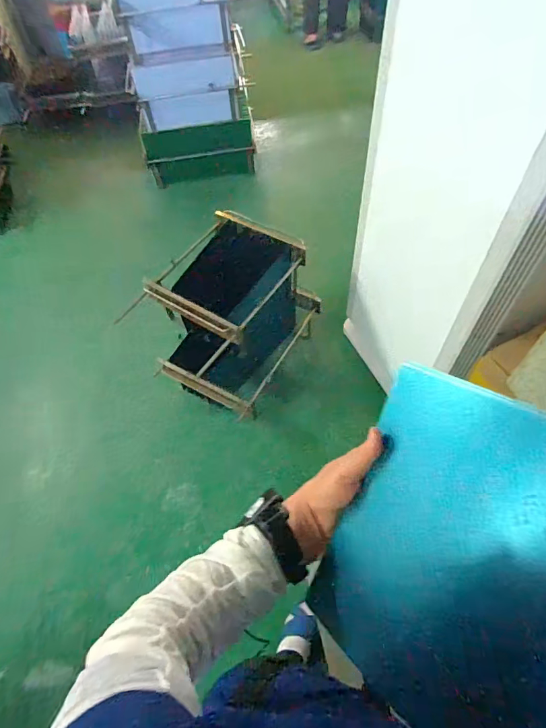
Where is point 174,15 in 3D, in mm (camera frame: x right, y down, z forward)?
(-467, -1655, 1945)

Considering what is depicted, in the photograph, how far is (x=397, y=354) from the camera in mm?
1580

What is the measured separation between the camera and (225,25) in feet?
6.525

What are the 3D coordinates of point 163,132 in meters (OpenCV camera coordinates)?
(-0.630, -1.326, 2.359)

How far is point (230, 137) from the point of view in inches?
95.93

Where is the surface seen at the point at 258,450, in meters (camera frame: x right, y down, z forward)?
(-0.058, 0.338, 1.635)

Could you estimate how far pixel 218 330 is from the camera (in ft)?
4.508

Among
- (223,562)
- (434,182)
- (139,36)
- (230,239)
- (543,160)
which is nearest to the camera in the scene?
(223,562)

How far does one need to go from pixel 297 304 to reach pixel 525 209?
3.127 feet

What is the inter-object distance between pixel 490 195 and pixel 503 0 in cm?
38.4

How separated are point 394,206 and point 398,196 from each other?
3.9 centimetres

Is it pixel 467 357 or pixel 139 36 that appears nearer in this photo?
pixel 467 357

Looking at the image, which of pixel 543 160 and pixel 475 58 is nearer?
pixel 543 160

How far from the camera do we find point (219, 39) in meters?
2.006

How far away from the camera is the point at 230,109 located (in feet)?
7.349

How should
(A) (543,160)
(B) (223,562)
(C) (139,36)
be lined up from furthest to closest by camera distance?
1. (C) (139,36)
2. (A) (543,160)
3. (B) (223,562)

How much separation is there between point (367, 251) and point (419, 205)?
29.7 cm

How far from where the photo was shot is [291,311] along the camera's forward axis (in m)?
1.703

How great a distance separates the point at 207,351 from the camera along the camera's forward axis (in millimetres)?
1615

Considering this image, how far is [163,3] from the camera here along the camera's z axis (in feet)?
6.362

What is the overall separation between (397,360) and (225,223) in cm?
83.9

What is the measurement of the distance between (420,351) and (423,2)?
971mm

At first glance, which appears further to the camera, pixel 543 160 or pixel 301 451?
pixel 301 451
